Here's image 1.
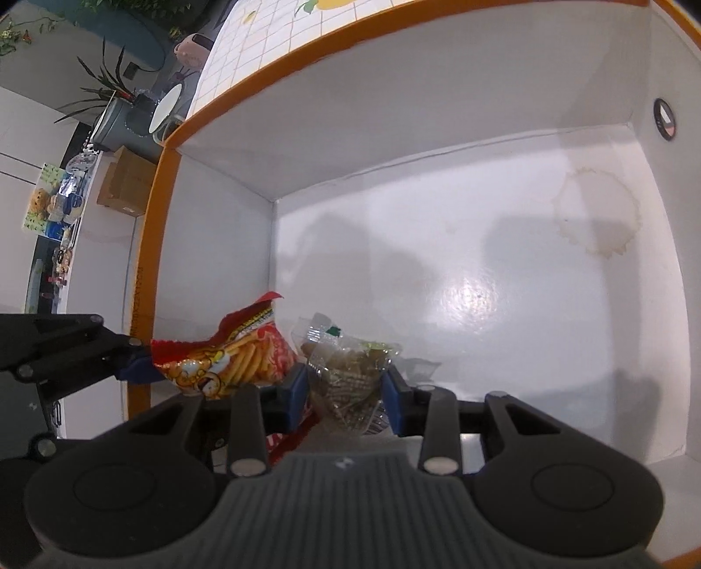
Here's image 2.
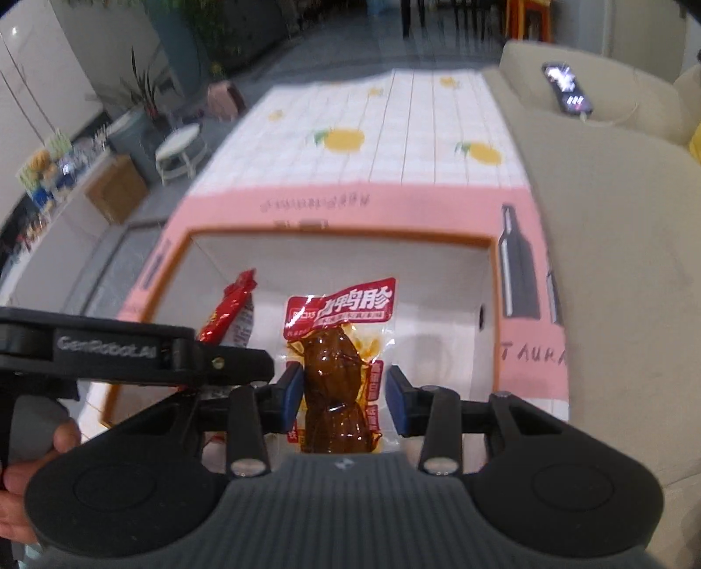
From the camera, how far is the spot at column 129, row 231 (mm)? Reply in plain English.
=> Looks like 1276mm.
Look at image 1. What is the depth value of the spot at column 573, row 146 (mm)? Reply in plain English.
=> Roughly 153mm.
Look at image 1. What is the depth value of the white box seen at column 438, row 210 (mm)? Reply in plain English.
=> Roughly 197mm.
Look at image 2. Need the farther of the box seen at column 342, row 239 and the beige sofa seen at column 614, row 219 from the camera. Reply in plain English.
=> The beige sofa, it's more distant.
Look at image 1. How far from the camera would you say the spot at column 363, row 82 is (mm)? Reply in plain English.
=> 156mm from the camera.
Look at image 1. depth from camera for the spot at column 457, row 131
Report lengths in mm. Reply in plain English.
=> Its depth is about 185mm.
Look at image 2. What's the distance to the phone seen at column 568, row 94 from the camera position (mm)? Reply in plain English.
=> It's roughly 487mm from the lens.
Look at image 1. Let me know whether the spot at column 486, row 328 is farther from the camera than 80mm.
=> Yes.
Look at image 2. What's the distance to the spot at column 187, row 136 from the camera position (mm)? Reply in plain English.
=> 1279mm, roughly.
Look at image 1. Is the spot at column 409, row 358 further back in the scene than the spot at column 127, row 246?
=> No.
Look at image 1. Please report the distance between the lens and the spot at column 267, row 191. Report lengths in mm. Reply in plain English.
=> The depth is 260mm.
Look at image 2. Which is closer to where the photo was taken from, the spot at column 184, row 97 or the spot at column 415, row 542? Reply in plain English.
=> The spot at column 415, row 542 is the nearer one.
